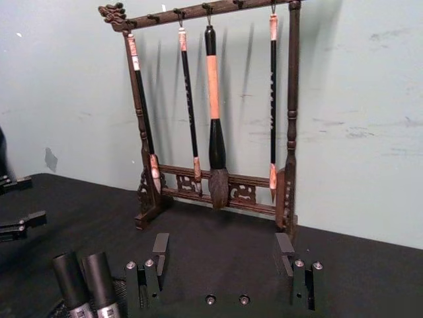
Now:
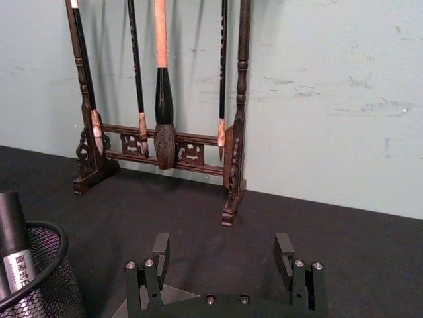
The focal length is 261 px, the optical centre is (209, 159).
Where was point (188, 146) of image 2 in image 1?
[240, 186]
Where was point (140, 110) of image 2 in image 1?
[194, 155]
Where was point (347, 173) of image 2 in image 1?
[408, 213]
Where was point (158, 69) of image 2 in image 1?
[212, 120]
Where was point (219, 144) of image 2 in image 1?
[271, 187]
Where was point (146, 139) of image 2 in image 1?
[200, 180]
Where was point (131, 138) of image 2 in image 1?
[185, 178]
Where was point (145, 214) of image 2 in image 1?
[202, 252]
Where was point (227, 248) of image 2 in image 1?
[284, 292]
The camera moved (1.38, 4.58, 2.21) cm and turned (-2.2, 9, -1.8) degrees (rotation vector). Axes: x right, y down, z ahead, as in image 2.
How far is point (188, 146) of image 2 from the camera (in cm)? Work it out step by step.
Match in image 1: (240, 186)
Lens distortion: small
Without the rotation = (240, 186) rotated by (2.2, -9, 1.8) degrees = (198, 176)
Parallax in y = 176 - 146 = 30 px
Pixels from centre = 176 - 159 = 17 px
Depth = (focal length × move down - pixels from centre × move ahead) / parallax = (261 × 4.58 - 17 × 2.21) / 30 = (1195.38 - 37.57) / 30 = 1157.81 / 30 = 38.6 cm
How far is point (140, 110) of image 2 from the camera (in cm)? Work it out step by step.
Match in image 1: (194, 155)
Lens distortion: small
Without the rotation = (194, 155) rotated by (2.2, -9, 1.8) degrees = (152, 144)
Parallax in y = 144 - 110 = 34 px
Pixels from centre = 144 - 159 = -15 px
Depth = (focal length × move down - pixels from centre × move ahead) / parallax = (261 × 4.58 - (-15) × 2.21) / 34 = (1195.38 - (-33.15)) / 34 = 1228.53 / 34 = 36.1 cm
